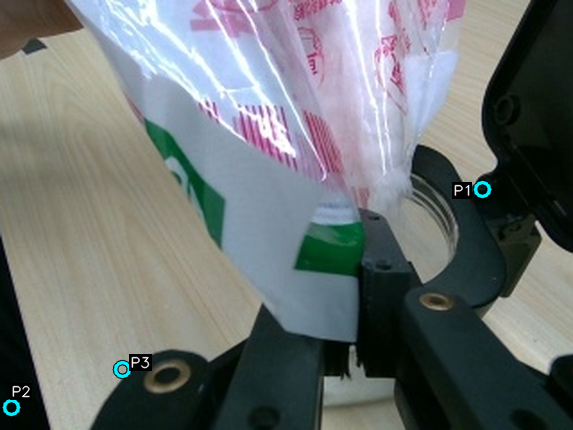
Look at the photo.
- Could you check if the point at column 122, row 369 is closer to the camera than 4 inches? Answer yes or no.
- no
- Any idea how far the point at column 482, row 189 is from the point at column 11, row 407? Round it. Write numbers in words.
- twelve inches
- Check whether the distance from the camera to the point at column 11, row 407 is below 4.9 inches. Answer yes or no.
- no
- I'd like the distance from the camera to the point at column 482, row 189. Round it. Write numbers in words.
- five inches
